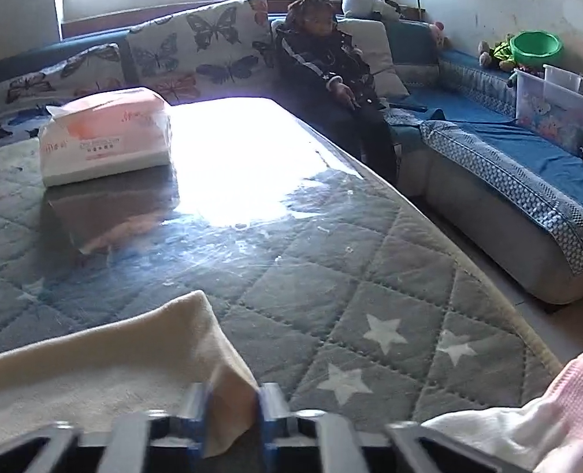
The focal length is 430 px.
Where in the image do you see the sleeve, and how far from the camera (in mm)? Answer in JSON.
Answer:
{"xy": [29, 382], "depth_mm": 142}

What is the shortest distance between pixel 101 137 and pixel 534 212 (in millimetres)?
1194

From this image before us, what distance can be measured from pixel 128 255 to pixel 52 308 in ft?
0.200

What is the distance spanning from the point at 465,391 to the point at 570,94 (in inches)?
66.96

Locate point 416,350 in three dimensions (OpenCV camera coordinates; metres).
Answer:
(0.061, 0.053, 0.195)

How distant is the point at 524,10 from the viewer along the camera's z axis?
1657 mm

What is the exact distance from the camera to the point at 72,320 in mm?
204

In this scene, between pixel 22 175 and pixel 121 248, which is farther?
pixel 22 175

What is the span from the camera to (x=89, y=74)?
1.505 metres

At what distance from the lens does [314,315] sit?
214 mm

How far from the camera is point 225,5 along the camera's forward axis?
5.339 feet

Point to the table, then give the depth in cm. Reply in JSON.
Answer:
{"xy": [347, 295], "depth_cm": 22.8}

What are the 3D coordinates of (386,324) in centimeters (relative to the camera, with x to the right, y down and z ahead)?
(4.9, 4.3, 20.9)

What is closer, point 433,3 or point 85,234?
point 85,234

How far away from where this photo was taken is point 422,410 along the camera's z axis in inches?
6.51

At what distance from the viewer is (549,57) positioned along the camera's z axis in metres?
1.478

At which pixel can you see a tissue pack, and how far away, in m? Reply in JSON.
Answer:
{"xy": [105, 137], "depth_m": 0.343}

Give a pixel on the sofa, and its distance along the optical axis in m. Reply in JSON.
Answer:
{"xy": [520, 163], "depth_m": 1.274}

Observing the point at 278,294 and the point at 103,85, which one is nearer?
the point at 278,294

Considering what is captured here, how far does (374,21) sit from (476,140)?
916 millimetres

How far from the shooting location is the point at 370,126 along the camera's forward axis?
1.476 metres
